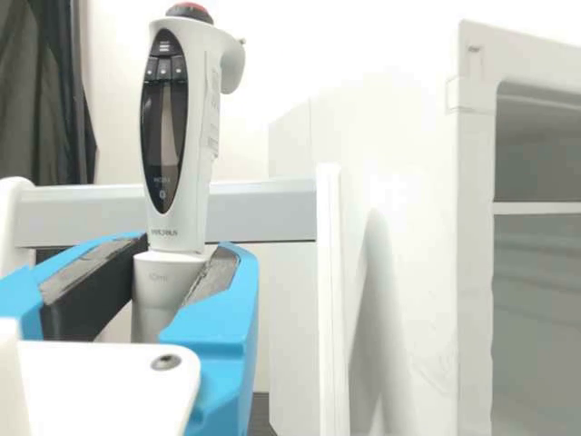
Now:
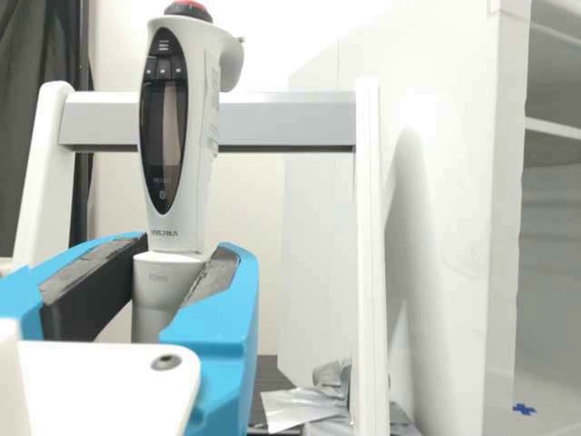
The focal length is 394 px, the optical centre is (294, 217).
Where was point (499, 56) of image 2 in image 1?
[459, 157]
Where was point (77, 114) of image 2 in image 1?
[33, 213]
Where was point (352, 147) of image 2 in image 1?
[314, 241]
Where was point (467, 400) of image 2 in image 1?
out of view
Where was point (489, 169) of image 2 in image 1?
[453, 277]
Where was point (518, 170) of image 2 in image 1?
[487, 273]
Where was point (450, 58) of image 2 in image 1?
[412, 148]
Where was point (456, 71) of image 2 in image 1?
[417, 162]
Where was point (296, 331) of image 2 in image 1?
[284, 391]
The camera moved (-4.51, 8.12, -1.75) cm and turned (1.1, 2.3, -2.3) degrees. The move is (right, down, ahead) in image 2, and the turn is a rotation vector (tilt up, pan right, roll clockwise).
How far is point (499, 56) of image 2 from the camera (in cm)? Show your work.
Same point in image 1: (459, 157)
Lens distortion: small
Without the rotation = (459, 157) rotated by (-1.1, -2.3, 2.3) degrees = (442, 172)
Parallax in y = 172 − 56 = 116 px
Pixels from centre = 172 − 217 = -45 px
Depth = (focal length × move down − pixels from centre × move ahead) / parallax = (394 × 8.12 − (-45) × (-1.75)) / 116 = (3199.28 − 78.75) / 116 = 3120.53 / 116 = 26.9 cm
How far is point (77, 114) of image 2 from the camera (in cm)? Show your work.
Same point in image 1: (33, 213)
Lens distortion: small
Without the rotation = (33, 213) rotated by (-1.1, -2.3, 2.3) degrees = (10, 209)
Parallax in y = 209 − 114 = 95 px
Pixels from centre = 209 − 217 = -8 px
Depth = (focal length × move down − pixels from centre × move ahead) / parallax = (394 × 8.12 − (-8) × (-1.75)) / 95 = (3199.28 − 14) / 95 = 3185.28 / 95 = 33.5 cm
